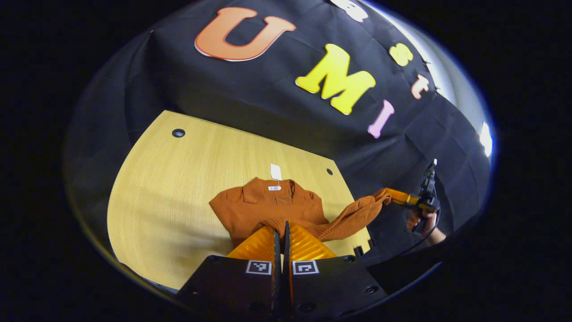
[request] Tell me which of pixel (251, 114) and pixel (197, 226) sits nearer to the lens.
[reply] Pixel (197, 226).
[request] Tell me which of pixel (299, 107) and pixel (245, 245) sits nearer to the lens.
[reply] Pixel (245, 245).
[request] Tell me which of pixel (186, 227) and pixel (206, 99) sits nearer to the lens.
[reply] Pixel (186, 227).
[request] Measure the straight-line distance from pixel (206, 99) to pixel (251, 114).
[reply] 19.4 centimetres.
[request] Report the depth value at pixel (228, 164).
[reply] 47.5 centimetres.
